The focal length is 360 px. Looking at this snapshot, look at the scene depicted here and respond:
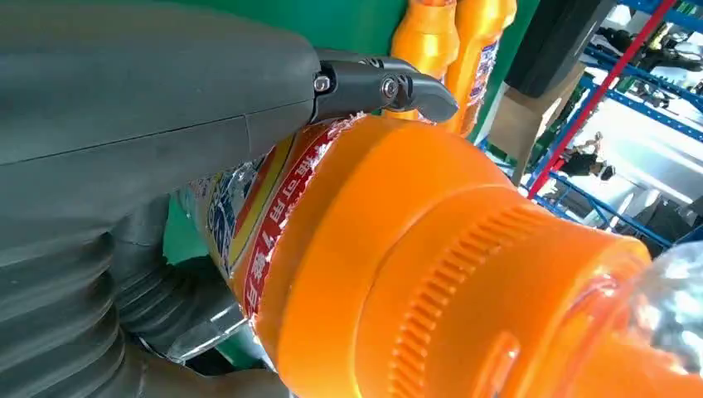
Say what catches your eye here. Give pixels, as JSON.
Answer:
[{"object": "bottle", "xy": [431, 264]}]

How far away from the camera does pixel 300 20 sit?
297mm

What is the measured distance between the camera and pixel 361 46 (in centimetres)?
36.9

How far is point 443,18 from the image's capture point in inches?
13.63

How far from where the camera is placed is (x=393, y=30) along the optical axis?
387 millimetres

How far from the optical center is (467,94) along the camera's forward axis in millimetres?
489

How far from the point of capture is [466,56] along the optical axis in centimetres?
44.1

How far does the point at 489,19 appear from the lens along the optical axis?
0.412 metres

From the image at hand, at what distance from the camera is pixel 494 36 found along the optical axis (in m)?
0.431

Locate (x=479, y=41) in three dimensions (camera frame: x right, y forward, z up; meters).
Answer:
(0.150, 0.429, 0.192)
